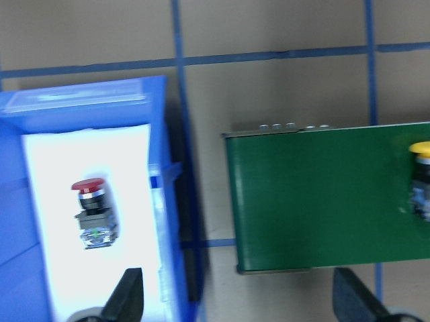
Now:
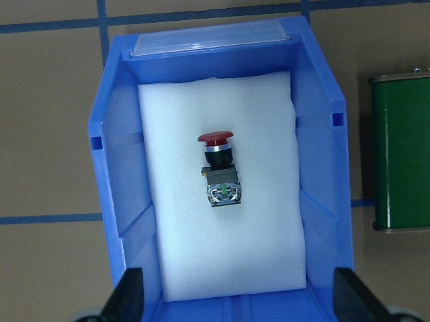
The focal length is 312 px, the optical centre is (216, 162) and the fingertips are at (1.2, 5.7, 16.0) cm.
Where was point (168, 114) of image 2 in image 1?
[50, 161]
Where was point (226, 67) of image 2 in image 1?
[97, 120]
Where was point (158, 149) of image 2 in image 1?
[42, 194]
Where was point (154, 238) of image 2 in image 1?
[41, 274]
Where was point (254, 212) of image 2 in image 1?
[126, 254]
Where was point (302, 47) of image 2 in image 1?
[152, 107]
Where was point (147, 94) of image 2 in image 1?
[30, 144]
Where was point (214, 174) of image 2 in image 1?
[86, 219]
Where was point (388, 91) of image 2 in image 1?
[239, 146]
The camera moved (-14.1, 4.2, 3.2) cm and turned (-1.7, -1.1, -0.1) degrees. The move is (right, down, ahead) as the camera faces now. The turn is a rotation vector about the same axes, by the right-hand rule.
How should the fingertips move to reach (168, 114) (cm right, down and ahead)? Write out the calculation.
Match in image 1: (50, 161)
Lens distortion: small
With the camera's turn undone = (50, 161) rotated by (1.7, 1.1, 0.1) degrees = (58, 152)
Parallax in x = 58 − 168 = -110 px
Pixels from centre = 58 − 216 = -158 px
Depth = (focal length × move right − pixels from centre × move ahead) ÷ parallax = (312 × (-14.1) − (-158) × 3.2) ÷ (-110) = (-4399.2 − (-505.6)) ÷ (-110) = -3893.6 ÷ (-110) = 35.4 cm
Right of the camera = (x − centre x) × depth ÷ focal length = (168 − 216) × 35.4 ÷ 312 = -5.4 cm
Down from the camera = (y − centre y) × depth ÷ focal length = (114 − 162) × 35.4 ÷ 312 = -5.4 cm
From the fingertips = (right, down, depth) − fingertips = (-5.4, -5.4, 35.4) − (1.2, 5.7, 16.0) = (-6.6, -11.1, 19.4) cm
Between the fingers? no
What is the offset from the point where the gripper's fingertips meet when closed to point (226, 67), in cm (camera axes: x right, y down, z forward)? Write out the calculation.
Match in image 1: (97, 120)
Lens distortion: small
With the camera's turn undone = (97, 120) rotated by (1.7, 1.1, 0.1) degrees = (103, 111)
Parallax in x = 103 − 226 = -123 px
Pixels from centre = 103 − 216 = -113 px
Depth = (focal length × move right − pixels from centre × move ahead) ÷ parallax = (312 × (-14.1) − (-113) × 3.2) ÷ (-123) = (-4399.2 − (-361.6)) ÷ (-123) = -4037.6 ÷ (-123) = 32.8 cm
Right of the camera = (x − centre x) × depth ÷ focal length = (226 − 216) × 32.8 ÷ 312 = 1.1 cm
Down from the camera = (y − centre y) × depth ÷ focal length = (67 − 162) × 32.8 ÷ 312 = -10.0 cm
From the fingertips = (right, down, depth) − fingertips = (1.1, -10.0, 32.8) − (1.2, 5.7, 16.0) = (-0.1, -15.7, 16.8) cm
Between the fingers? no
